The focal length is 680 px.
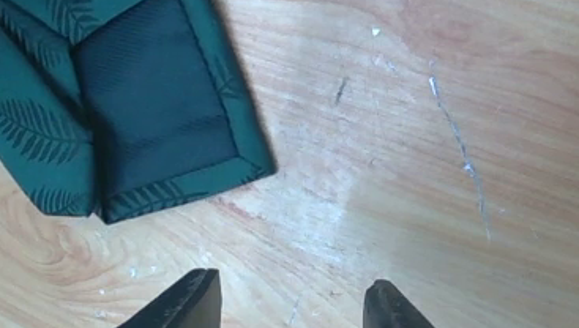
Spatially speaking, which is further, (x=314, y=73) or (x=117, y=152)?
(x=117, y=152)

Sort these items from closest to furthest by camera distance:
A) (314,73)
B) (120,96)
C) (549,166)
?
(549,166), (314,73), (120,96)

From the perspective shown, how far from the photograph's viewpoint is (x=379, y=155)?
172 mm

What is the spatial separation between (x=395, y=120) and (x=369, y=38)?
0.021 meters

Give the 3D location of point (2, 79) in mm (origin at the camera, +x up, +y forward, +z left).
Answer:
(26, 214, 89)

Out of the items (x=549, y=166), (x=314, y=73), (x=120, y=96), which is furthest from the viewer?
(x=120, y=96)

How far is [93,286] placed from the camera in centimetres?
22.4

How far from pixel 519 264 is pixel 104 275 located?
13.1cm

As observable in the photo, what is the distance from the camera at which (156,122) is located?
0.197 m

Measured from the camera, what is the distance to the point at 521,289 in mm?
160

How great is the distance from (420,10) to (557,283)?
2.84 inches

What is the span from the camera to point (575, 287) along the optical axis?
0.507ft

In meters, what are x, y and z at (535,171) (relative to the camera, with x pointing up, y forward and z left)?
(-0.002, 0.155, -0.057)

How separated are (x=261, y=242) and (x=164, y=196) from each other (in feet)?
0.105

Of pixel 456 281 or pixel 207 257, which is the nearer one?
pixel 456 281

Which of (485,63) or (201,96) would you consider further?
(201,96)

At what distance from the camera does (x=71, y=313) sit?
231 millimetres

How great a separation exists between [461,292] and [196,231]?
0.080m

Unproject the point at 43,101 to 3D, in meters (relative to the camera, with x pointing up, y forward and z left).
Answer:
(0.018, 0.208, 0.074)

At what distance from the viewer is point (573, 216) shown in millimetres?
152

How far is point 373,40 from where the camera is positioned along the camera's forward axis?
0.550ft

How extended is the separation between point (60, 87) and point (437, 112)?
0.376 ft

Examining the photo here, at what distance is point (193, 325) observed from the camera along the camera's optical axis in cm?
12.1
